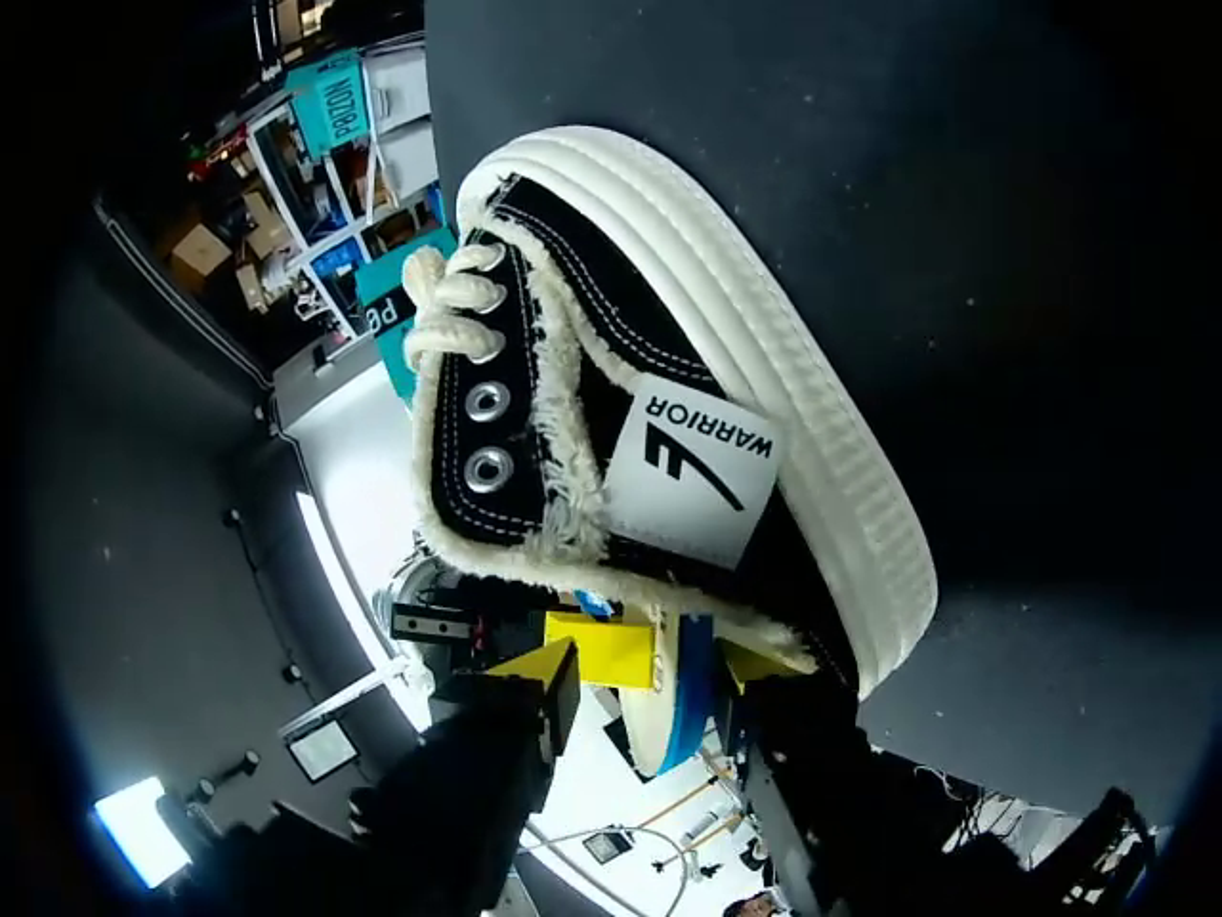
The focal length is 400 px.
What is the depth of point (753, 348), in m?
0.089
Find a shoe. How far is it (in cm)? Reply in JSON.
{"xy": [604, 348], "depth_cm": 9.4}
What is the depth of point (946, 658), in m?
0.097
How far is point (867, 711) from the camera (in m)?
0.157
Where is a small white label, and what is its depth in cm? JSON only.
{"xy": [694, 463], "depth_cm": 8.3}
